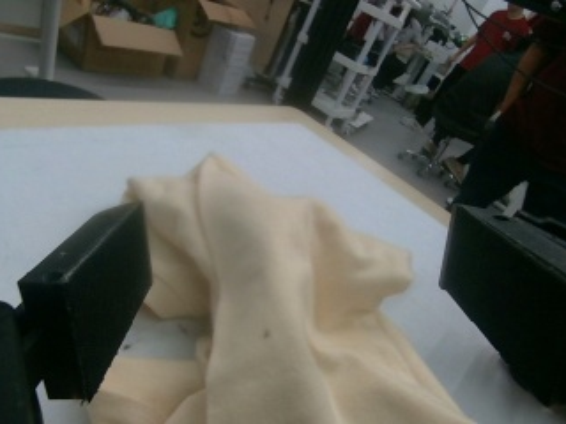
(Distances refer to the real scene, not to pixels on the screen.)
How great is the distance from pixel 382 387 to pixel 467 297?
11.4 cm

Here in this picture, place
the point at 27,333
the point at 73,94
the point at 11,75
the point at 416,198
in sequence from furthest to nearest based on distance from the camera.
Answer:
the point at 11,75 → the point at 73,94 → the point at 416,198 → the point at 27,333

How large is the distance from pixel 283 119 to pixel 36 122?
37.5 cm

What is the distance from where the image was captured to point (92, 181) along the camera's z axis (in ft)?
0.886

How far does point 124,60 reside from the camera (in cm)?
208.3

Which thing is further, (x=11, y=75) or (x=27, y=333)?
(x=11, y=75)

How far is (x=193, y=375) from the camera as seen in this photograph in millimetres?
183

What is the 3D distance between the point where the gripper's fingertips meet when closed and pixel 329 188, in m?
0.327

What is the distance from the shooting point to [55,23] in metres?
1.445

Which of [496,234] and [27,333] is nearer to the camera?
[27,333]

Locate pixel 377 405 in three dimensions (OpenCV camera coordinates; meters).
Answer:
(0.044, 0.091, 0.181)

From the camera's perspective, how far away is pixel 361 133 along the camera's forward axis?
3.162 metres

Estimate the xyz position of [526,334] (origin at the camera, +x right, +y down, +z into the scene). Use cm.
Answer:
(4.6, 2.3, 7.5)

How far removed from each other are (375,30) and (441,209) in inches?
86.16

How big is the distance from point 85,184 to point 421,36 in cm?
557.1

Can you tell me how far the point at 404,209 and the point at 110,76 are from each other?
2048mm

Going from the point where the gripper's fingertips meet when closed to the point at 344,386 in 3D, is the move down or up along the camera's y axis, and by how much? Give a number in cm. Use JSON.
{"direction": "down", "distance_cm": 7.7}

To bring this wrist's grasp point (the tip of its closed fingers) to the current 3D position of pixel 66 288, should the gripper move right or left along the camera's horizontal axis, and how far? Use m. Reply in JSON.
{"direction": "left", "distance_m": 0.038}

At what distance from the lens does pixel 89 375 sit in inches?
2.64

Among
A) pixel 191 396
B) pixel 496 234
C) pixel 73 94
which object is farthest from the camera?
pixel 73 94

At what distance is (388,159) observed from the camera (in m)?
2.877

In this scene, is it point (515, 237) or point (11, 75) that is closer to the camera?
point (515, 237)

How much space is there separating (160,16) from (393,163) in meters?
1.841

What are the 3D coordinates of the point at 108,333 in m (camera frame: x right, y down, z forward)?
(-0.035, 0.024, 0.075)

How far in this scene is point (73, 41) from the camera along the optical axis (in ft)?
6.377

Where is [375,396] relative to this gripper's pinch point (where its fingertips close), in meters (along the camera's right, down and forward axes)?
(0.041, 0.080, 0.069)

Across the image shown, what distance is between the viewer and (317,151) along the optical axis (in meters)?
0.518
